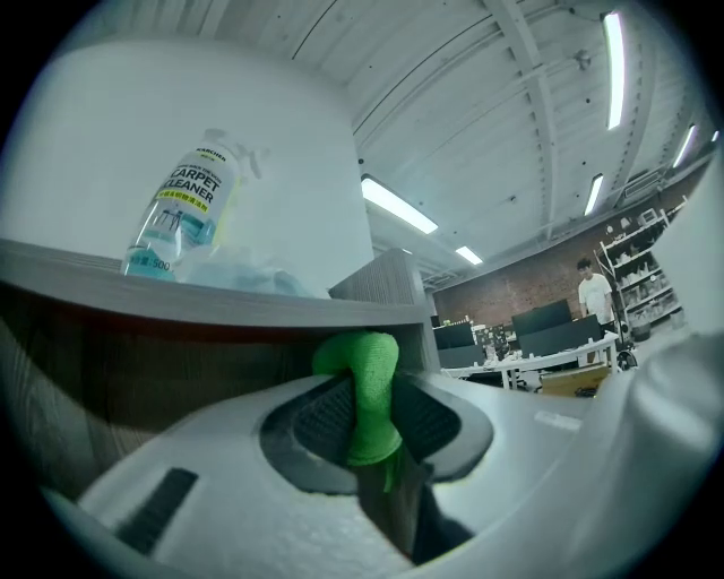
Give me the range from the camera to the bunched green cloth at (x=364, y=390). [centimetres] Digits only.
8.7

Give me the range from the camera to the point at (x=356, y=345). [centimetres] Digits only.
9.6

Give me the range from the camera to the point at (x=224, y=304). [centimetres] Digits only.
4.4

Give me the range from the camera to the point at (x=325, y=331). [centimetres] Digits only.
9.9

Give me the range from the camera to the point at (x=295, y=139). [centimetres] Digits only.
28.2

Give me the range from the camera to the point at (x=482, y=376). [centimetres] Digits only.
172.7

